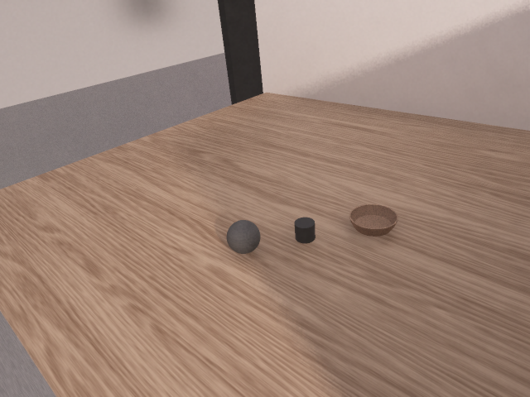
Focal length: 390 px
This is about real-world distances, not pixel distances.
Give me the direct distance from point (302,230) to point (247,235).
6.3 centimeters
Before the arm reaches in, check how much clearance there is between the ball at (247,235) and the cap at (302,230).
4.0 centimeters
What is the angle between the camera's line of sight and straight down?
61°
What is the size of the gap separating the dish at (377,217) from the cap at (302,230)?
4.3 centimeters
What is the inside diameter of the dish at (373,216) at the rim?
5.1 centimeters
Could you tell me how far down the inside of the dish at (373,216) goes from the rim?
1.2 centimeters
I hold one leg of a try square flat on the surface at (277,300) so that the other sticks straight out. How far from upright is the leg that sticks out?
0°
